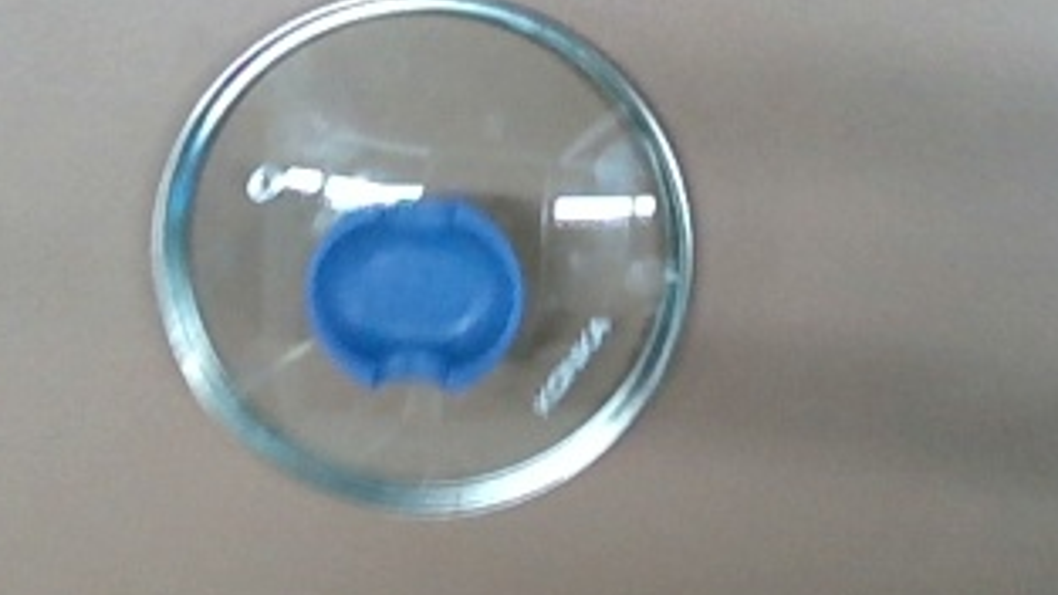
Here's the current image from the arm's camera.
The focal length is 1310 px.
**How much jaw opening does the blue knob located at <414, 285> require?
A. 0.120 metres B. 0.016 metres C. 0.062 metres D. 0.032 metres**
C.

**I'm curious how wide the lid located at <420, 211> is.
A. 0.627 metres B. 0.329 metres C. 1.195 metres D. 0.173 metres**
D.

**What's the z-distance of the blue knob located at <414, 285> from the camera?
A. 0.371 metres B. 0.690 metres**
A.

